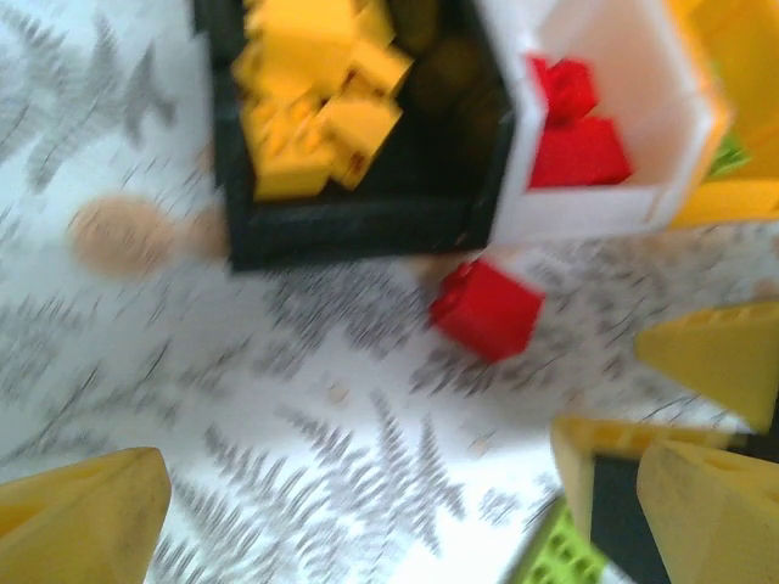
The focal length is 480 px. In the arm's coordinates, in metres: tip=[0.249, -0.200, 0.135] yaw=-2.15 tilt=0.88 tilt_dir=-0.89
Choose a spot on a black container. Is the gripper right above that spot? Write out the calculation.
Black container: at (426, 200)
Spot straight below the gripper: (302, 472)
Error right in the picture: about 0.040 m
Error up in the picture: about 0.112 m
Picture right, in the arm's axes = (cos(yaw), sin(yaw)) = (cos(-2.15), sin(-2.15)) = (-0.547, -0.837)
Picture up, in the arm's axes = (-sin(yaw), cos(yaw)) = (0.837, -0.547)
Move = error right * picture right + error up * picture up = 0.040 * (-0.547, -0.837) + 0.112 * (0.837, -0.547) = (0.072, -0.095) m
Target = tip + move = (0.249, -0.200) + (0.072, -0.095) = (0.321, -0.295) m
Distance to move = sqrt(0.072^2 + (-0.095)^2) = 0.119 m
Lined up (within 0.02 m)? 0.119 >= 0.02, so no
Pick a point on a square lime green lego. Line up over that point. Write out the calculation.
Square lime green lego: at (558, 559)
Spot straight below the gripper: (302, 472)
Error right in the picture: about 0.115 m
Error up in the picture: about -0.037 m
Picture right, in the arm's axes = (cos(yaw), sin(yaw)) = (cos(-2.15), sin(-2.15)) = (-0.547, -0.837)
Picture up, in the arm's axes = (-sin(yaw), cos(yaw)) = (0.837, -0.547)
Move = error right * picture right + error up * picture up = 0.115 * (-0.547, -0.837) + (-0.037) * (0.837, -0.547) = (-0.094, -0.076) m
Target = tip + move = (0.249, -0.200) + (-0.094, -0.076) = (0.155, -0.276) m
Distance to move = sqrt((-0.094)^2 + (-0.076)^2) = 0.121 m
Lined up before the move (within 0.02 m)? 0.121 >= 0.02, so no
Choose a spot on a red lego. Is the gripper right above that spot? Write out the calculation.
Red lego: at (485, 310)
Spot straight below the gripper: (302, 472)
Error right in the picture: about 0.074 m
Error up in the picture: about 0.068 m
Picture right, in the arm's axes = (cos(yaw), sin(yaw)) = (cos(-2.15), sin(-2.15)) = (-0.547, -0.837)
Picture up, in the arm's axes = (-sin(yaw), cos(yaw)) = (0.837, -0.547)
Move = error right * picture right + error up * picture up = 0.074 * (-0.547, -0.837) + 0.068 * (0.837, -0.547) = (0.016, -0.099) m
Target = tip + move = (0.249, -0.200) + (0.016, -0.099) = (0.265, -0.299) m
Distance to move = sqrt(0.016^2 + (-0.099)^2) = 0.100 m
Lined up (within 0.02 m)? 0.100 >= 0.02, so no
